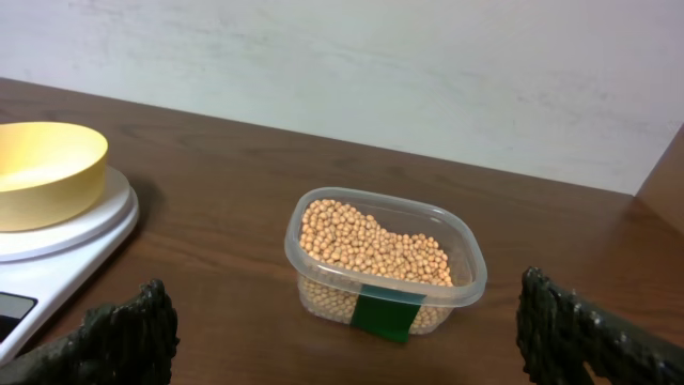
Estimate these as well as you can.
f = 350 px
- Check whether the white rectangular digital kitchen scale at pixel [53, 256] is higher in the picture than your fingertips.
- yes
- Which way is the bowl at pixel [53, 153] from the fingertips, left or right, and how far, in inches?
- 10.5 in left
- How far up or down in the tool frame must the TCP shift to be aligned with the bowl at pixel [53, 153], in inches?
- 1.2 in down
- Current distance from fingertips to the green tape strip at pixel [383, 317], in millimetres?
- 186 mm
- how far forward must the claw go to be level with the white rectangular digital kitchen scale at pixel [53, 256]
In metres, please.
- 0.149 m
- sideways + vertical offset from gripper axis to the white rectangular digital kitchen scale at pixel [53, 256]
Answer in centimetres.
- 22.3 cm left, then 8.7 cm down
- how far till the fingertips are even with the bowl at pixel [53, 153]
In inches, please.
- 9.1 in
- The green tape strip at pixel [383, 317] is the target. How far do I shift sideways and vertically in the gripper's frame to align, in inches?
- 1.3 in right, then 5.0 in down
